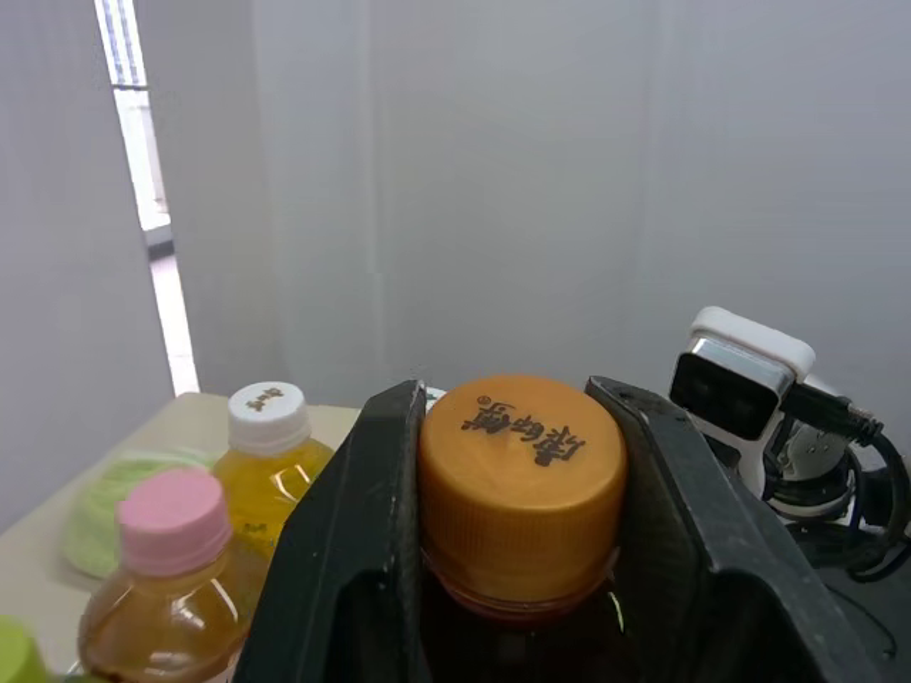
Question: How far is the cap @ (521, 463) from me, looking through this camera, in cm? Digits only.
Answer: 7.3

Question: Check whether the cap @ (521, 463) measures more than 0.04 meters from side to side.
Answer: no

